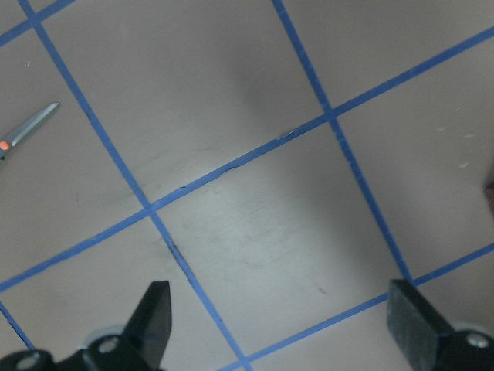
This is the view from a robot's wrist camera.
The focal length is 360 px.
Getting the fingertips onto the scissors near [9, 142] requires moving 29 cm left, 8 cm up and 27 cm forward.
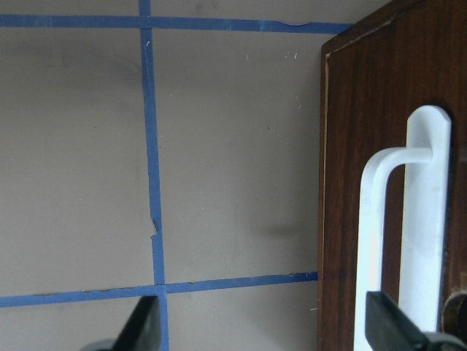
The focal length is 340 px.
Getting the fingertips onto the handle near [425, 153] requires moving 8 cm right, 7 cm up and 1 cm forward.
